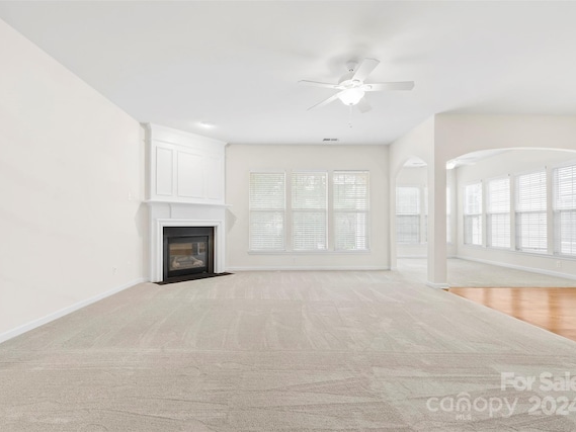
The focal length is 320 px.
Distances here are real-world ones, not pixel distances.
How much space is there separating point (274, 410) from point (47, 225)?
121 inches

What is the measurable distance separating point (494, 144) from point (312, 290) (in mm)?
3809

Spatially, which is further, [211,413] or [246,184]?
[246,184]

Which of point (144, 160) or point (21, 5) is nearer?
point (21, 5)

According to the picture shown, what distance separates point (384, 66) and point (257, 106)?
199 cm

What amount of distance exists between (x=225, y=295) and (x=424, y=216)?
7.25 meters

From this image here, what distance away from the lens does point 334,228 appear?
293 inches

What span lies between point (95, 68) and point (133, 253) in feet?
9.63

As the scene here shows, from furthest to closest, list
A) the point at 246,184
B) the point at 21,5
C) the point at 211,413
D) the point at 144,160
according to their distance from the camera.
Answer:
the point at 246,184, the point at 144,160, the point at 21,5, the point at 211,413

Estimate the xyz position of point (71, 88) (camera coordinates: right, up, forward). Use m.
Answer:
(-2.56, 1.51, 3.77)

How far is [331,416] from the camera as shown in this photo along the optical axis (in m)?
1.79

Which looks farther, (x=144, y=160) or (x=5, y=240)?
(x=144, y=160)

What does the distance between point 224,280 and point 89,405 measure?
162 inches

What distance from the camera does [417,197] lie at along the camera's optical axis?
32.5 ft

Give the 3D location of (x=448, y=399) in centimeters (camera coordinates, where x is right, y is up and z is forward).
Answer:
(97, -111, 198)

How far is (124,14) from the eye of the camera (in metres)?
2.70

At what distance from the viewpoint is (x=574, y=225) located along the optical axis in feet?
20.7

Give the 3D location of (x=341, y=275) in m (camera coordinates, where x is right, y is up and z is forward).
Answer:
(1.09, -1.21, 6.60)

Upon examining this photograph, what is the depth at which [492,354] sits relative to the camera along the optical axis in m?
2.66

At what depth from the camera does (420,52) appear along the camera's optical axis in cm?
334

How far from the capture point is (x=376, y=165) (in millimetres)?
7477

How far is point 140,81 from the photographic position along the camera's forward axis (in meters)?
4.01

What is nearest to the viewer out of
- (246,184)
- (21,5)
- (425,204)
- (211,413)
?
(211,413)
